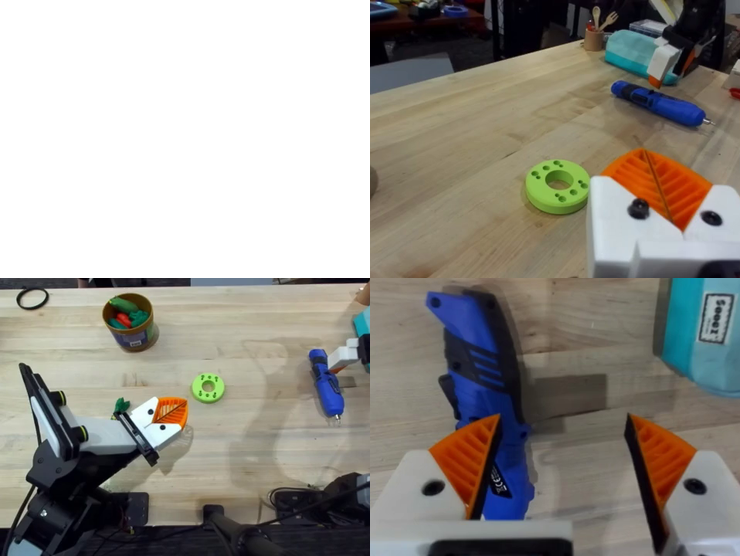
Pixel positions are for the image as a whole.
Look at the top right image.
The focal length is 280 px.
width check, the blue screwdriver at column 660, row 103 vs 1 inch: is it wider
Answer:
Yes
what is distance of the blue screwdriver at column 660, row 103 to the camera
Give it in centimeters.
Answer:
The camera is 54.7 centimeters from the blue screwdriver at column 660, row 103.
